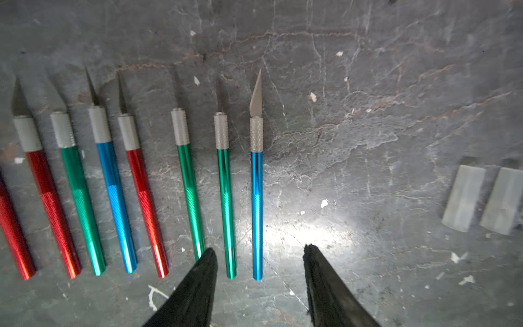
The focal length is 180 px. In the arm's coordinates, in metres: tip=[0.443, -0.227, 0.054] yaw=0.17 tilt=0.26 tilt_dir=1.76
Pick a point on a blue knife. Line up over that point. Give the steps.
Blue knife: at (257, 197)
Going straight down, the gripper lands at: (261, 222)
Gap right in the image ≈ -0.002 m
Gap up in the image ≈ 0.018 m
Image right, in the arm's axes = (cos(yaw), sin(yaw)) = (cos(0.17), sin(0.17)) = (0.986, 0.169)
Image up, in the arm's axes = (-sin(yaw), cos(yaw)) = (-0.169, 0.986)
Move = gap right × image right + gap up × image up = -0.002 × (0.986, 0.169) + 0.018 × (-0.169, 0.986) = (-0.005, 0.017) m
New position = tip + move = (0.443, -0.227) + (-0.005, 0.017) = (0.438, -0.210) m
Length of the move = √((-0.005)² + 0.017²) = 0.018 m
Lined up before the move (within 0.02 m)? 0.018 < 0.02, so yes
